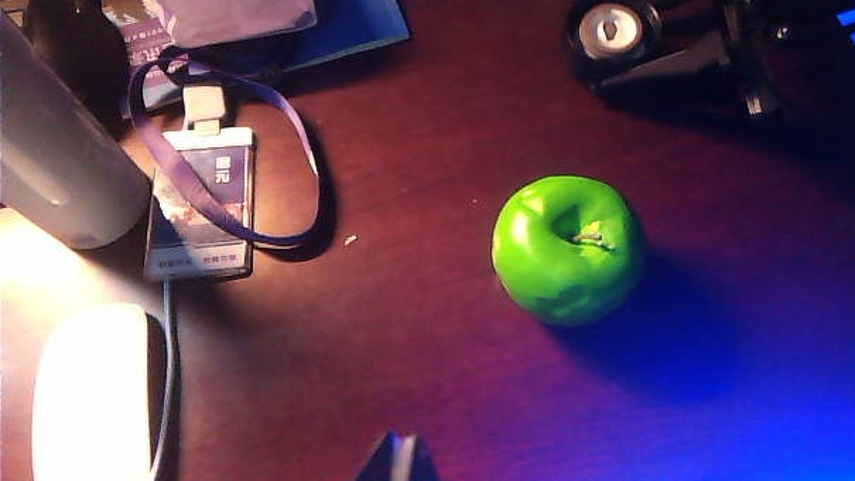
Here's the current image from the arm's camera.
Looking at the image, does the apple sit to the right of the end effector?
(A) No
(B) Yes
(B)
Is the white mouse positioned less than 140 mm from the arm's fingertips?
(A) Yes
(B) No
(B)
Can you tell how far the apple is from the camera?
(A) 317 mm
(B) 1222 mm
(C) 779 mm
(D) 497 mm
(A)
